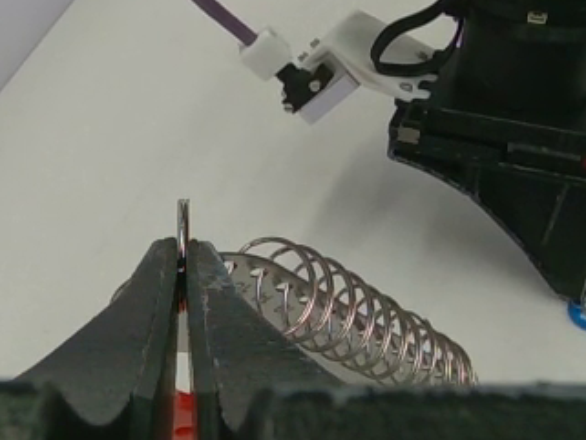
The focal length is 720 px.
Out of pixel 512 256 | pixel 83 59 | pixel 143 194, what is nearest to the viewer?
pixel 512 256

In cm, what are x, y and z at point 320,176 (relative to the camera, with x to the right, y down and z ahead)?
(1.7, -2.9, 47.4)

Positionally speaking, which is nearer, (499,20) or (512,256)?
(499,20)

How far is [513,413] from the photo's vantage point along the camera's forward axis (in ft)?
0.118

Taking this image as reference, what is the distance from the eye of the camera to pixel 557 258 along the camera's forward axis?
1.155ft

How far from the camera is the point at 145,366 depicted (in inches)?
3.27

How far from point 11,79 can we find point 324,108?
17.60 inches

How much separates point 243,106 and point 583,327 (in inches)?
10.79

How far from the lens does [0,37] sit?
656mm

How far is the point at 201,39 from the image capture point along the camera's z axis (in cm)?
58.9

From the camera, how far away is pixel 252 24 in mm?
570

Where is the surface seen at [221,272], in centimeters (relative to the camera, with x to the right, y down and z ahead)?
(-1.2, 0.9, 12.4)

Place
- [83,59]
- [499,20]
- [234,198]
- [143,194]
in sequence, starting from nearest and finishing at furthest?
[499,20], [234,198], [143,194], [83,59]

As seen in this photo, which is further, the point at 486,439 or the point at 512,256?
the point at 512,256

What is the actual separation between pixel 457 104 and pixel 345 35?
0.066m

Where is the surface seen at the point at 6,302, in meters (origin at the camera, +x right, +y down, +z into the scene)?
(-0.221, 0.064, 0.535)

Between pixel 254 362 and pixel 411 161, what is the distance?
25.6 centimetres

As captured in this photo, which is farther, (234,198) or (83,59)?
(83,59)

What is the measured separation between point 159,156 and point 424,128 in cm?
27.9

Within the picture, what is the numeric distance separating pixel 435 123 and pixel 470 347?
0.133 m

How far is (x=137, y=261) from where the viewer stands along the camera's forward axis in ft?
1.646

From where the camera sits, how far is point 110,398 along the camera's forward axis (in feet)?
0.226

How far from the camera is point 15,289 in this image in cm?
53.8
